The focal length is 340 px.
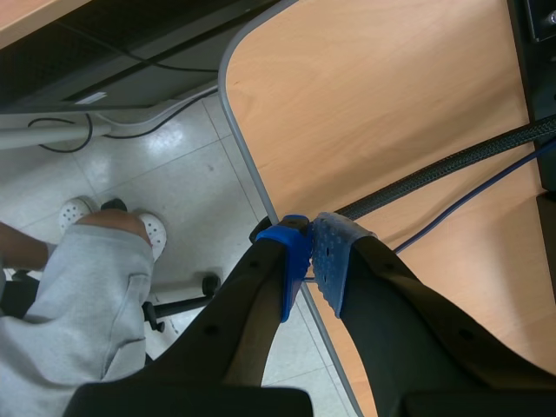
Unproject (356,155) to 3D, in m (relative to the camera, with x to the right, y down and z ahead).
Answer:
(0.068, -0.054, 0.309)

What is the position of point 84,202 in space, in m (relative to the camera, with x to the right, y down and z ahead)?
(-0.651, -0.043, 1.125)

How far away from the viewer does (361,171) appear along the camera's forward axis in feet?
1.03

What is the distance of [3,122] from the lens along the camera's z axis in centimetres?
103.1

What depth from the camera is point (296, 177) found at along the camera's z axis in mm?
317

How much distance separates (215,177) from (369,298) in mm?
1059

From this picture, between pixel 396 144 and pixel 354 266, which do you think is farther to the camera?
pixel 396 144

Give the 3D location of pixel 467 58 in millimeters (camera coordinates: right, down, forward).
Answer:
(155, -130, 280)

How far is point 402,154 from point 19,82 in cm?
50.9

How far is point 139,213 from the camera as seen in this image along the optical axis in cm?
116.2

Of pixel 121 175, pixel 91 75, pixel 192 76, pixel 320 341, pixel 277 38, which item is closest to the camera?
pixel 277 38

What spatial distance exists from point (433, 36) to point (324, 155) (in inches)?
5.10

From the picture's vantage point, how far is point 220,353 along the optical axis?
62mm

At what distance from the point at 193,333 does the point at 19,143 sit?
87.0 cm

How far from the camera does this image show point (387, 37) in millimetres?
277

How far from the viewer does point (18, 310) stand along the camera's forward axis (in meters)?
0.68

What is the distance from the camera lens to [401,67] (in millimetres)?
284

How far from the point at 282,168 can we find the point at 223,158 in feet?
2.66

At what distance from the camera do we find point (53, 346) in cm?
58.1

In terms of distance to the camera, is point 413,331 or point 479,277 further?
point 479,277

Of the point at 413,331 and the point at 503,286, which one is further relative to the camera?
the point at 503,286

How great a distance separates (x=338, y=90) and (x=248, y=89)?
0.08m

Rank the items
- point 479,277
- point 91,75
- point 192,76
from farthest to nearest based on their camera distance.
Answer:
1. point 192,76
2. point 91,75
3. point 479,277
